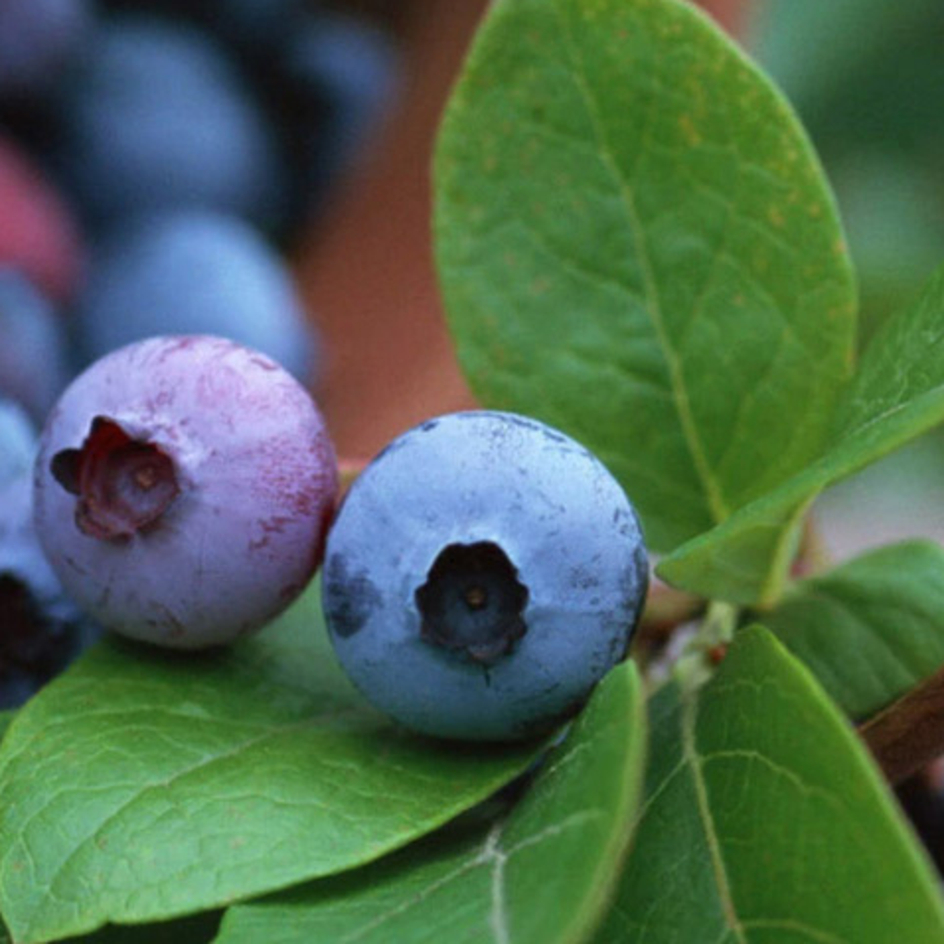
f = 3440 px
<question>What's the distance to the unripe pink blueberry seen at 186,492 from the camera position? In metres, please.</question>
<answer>Approx. 0.162 m</answer>
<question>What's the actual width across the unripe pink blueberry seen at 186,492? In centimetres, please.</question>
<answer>Approx. 1.4 cm</answer>
